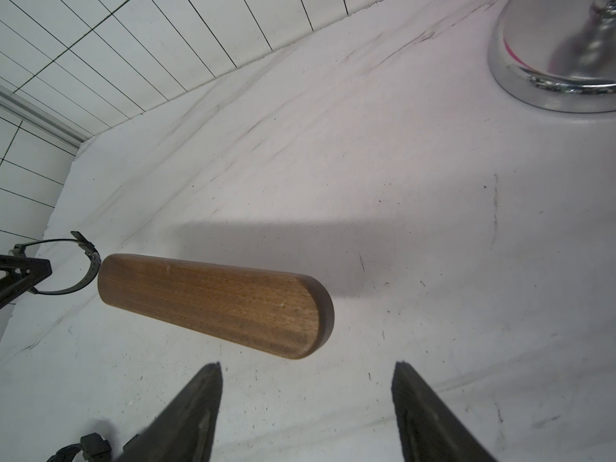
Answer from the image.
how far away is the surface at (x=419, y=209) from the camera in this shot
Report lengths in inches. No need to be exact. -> Around 9in.
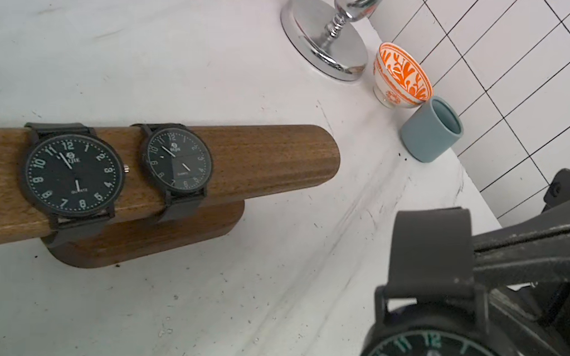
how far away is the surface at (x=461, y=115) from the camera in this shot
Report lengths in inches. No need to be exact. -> Around 27in.
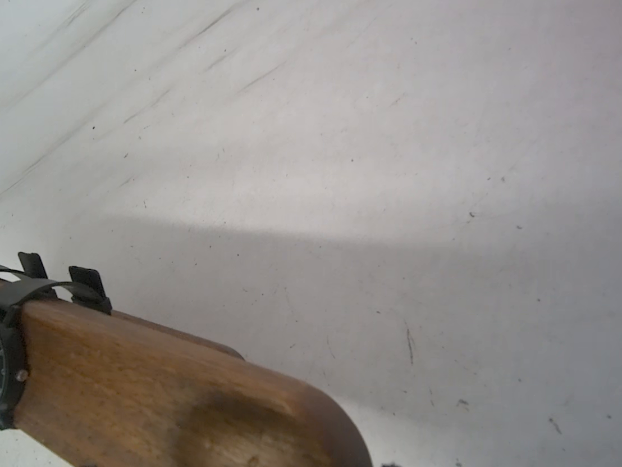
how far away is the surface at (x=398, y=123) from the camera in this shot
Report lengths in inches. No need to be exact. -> Around 8in.
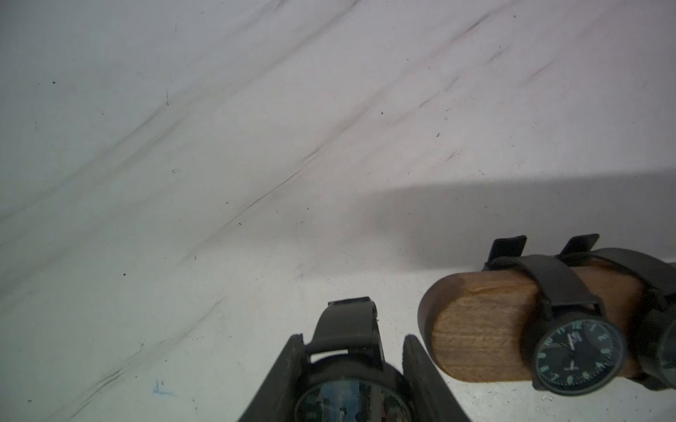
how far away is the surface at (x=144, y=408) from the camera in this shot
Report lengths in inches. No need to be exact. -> Around 8in.
